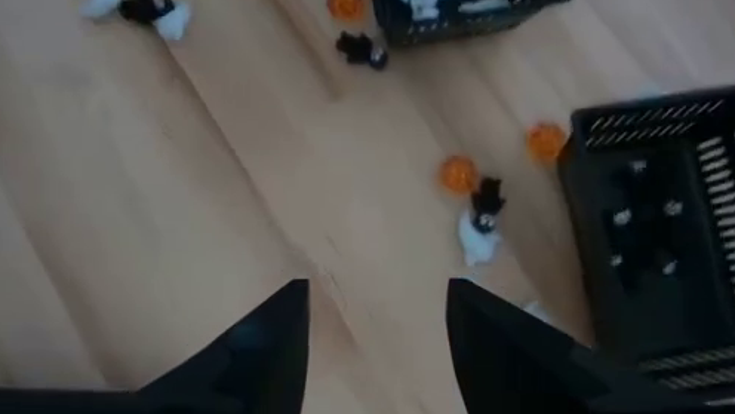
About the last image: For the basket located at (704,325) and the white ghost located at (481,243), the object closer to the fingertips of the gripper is the white ghost.
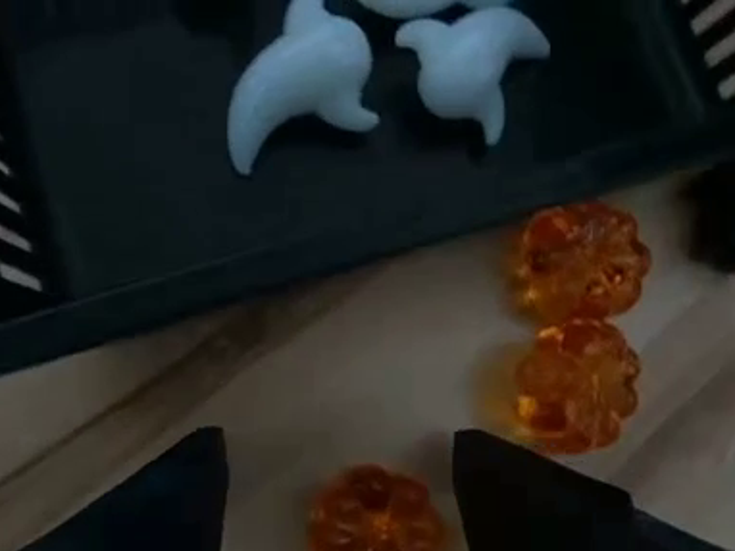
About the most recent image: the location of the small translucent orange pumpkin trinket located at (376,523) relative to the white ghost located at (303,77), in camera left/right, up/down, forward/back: 0 inches to the right, 3 inches down and 0 inches forward
